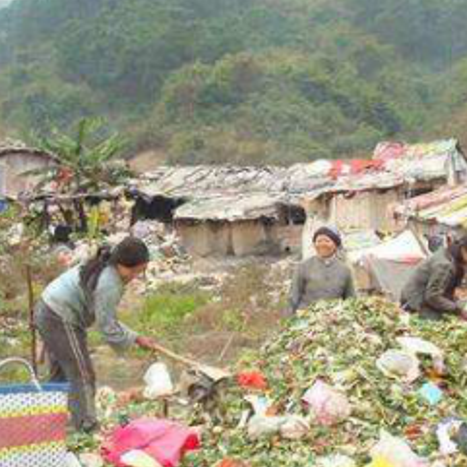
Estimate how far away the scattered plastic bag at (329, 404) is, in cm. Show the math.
Endpoints: (303, 401), (349, 401)
Physical span ≈ 26.0 cm
Apparent span = 349 − 303 = 46 px
Focal length ≈ 990 px
Distance from the camera = focal length × physical span ÷ apparent span = 990 × 26.0 ÷ 46 = 559.6 cm
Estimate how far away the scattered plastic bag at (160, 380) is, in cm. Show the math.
Endpoints: (158, 361), (158, 398)
Physical span ≈ 24.4 cm
Apparent span = 398 − 361 = 37 px
Distance from the camera = focal length × physical span ÷ apparent span = 990 × 24.4 ÷ 37 = 652.9 cm
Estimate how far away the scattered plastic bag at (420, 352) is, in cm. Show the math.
Endpoints: (398, 336), (444, 369)
Physical span ≈ 35.5 cm
Apparent span = √((444 − 398)² + (369 − 336)²) = 57 px
Distance from the camera = focal length × physical span ÷ apparent span = 990 × 35.5 ÷ 57 = 616.6 cm
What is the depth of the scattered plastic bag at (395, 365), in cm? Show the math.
Endpoints: (376, 365), (419, 365)
Physical span ≈ 26.9 cm
Apparent span = 419 − 376 = 43 px
Distance from the camera = focal length × physical span ÷ apparent span = 990 × 26.9 ÷ 43 = 619.3 cm
